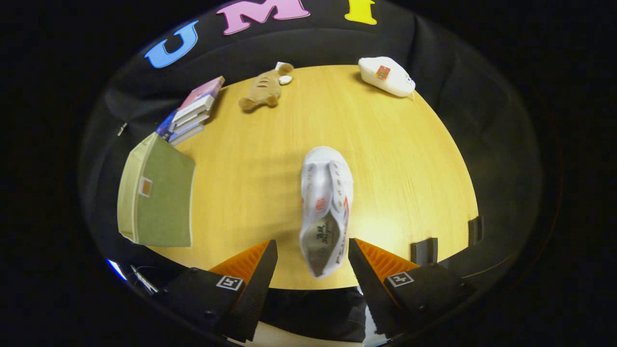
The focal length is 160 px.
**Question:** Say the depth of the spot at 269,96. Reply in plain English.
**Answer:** Along the camera's viewing axis, the spot at 269,96 is 15.0 inches out.

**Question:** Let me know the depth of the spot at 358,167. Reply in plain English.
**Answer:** From the lens, the spot at 358,167 is about 12.2 inches away.

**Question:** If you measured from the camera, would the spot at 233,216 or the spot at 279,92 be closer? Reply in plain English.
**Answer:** Weighing the spot at 233,216 against the spot at 279,92 for camera distance, the nearer is the spot at 233,216.

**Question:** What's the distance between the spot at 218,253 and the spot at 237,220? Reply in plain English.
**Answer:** The estimated distance from the spot at 237,220 to the spot at 218,253 is 4.3 inches.

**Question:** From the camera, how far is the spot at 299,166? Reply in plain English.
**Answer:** From the lens, the spot at 299,166 is about 12.8 inches away.

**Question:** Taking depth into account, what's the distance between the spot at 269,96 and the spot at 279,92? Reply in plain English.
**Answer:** As the crow flies, the spot at 269,96 to the spot at 279,92 is 2.0 inches.

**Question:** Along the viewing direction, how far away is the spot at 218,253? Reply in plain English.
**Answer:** The spot at 218,253 appears at a camera distance of 10.7 inches.

